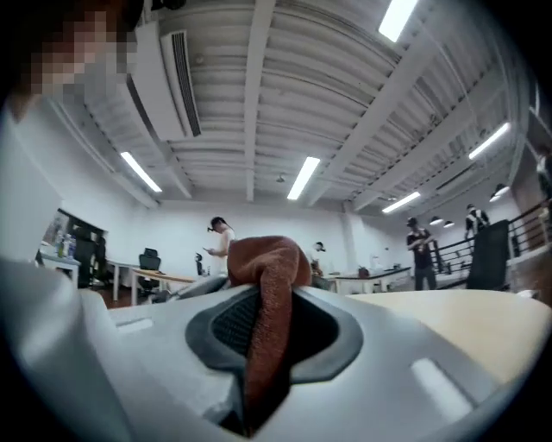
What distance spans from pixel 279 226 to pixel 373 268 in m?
3.240

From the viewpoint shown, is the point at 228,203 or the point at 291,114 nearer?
the point at 291,114

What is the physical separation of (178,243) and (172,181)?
5.788 ft

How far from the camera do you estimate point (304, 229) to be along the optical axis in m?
3.734

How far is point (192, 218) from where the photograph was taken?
130.99 inches

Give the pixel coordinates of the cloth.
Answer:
(267,276)

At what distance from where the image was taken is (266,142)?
7.153 ft

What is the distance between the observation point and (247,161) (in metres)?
2.325

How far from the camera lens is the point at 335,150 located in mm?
2303

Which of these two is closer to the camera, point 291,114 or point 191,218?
point 291,114

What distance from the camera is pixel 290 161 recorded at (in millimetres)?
2667

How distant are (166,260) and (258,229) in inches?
107.63

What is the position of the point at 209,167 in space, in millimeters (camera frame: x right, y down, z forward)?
(-1607, -1282, 2729)

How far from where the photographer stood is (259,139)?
2128 mm

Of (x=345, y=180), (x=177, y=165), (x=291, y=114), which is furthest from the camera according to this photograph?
(x=345, y=180)

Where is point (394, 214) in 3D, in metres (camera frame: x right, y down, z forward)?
(4.835, -0.286, 4.289)

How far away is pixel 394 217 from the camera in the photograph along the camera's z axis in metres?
4.289

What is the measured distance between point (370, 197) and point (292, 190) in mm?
2527
